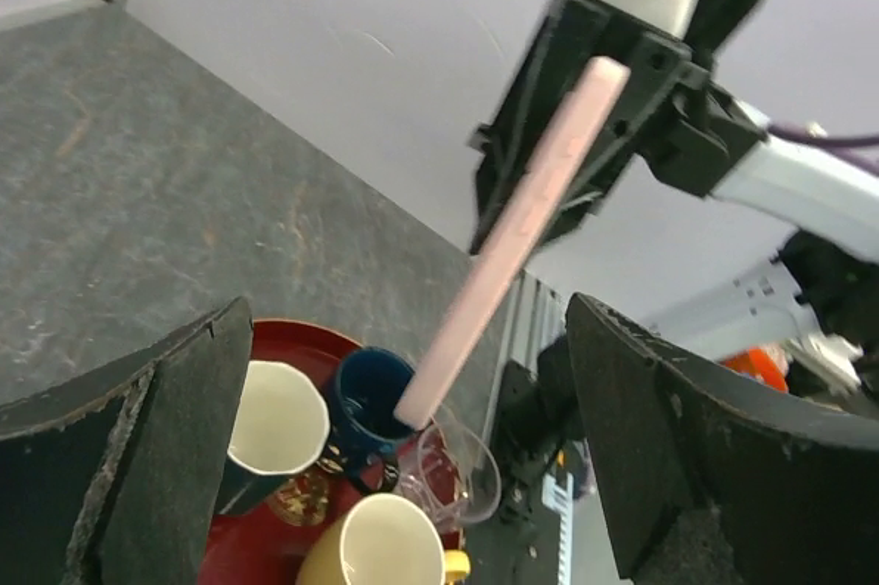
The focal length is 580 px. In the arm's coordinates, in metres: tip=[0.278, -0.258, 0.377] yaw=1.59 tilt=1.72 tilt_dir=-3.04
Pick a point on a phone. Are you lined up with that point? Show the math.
Phone: pixel (518, 246)
Going straight down, the gripper lands: below the picture
Gap right in the picture: about 0.043 m
Gap up in the picture: about 0.046 m
Picture right, in the arm's axes = (cos(yaw), sin(yaw)) = (cos(1.59), sin(1.59)) = (-0.019, 1.000)
Picture up, in the arm's axes = (-sin(yaw), cos(yaw)) = (-1.000, -0.019)
Move = gap right * picture right + gap up * picture up = 0.043 * (-0.019, 1.000) + 0.046 * (-1.000, -0.019) = (-0.047, 0.042) m
Target = tip + move = (0.278, -0.258) + (-0.047, 0.042) = (0.231, -0.216) m
Distance to move = sqrt((-0.047)^2 + 0.042^2) = 0.063 m
Lined up (within 0.02 m)? 0.063 >= 0.02, so no
